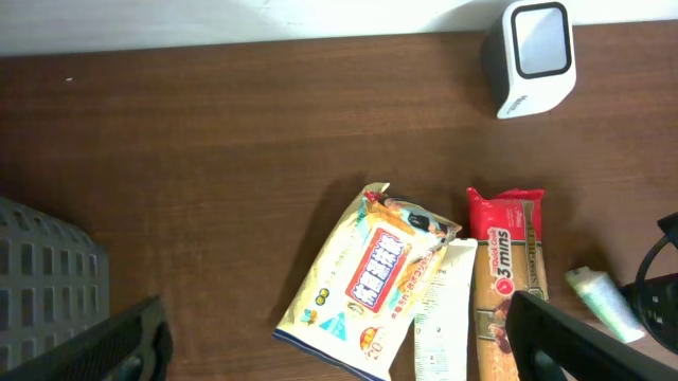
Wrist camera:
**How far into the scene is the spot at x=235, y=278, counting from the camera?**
403mm from the camera.

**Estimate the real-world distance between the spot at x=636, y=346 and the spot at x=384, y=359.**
My estimate is 310mm.

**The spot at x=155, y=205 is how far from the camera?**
Looks like 418mm.

